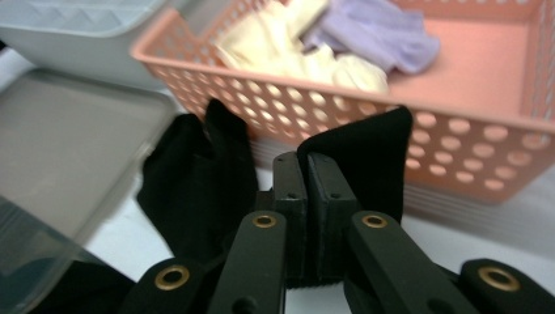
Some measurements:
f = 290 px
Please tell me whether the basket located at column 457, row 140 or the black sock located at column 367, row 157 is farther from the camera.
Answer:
The basket
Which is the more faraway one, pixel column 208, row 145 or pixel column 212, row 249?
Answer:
Pixel column 208, row 145
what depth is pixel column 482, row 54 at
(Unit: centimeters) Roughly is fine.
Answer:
25 cm
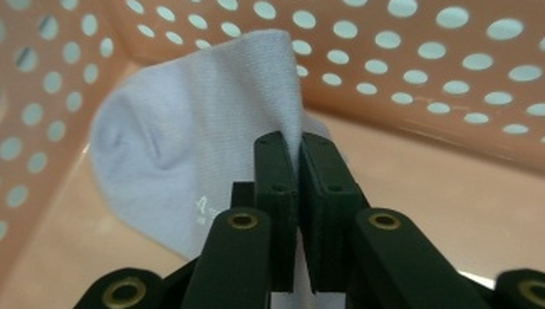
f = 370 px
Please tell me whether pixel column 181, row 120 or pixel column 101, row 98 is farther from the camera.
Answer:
Pixel column 101, row 98
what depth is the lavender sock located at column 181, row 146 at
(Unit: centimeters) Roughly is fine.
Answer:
15 cm
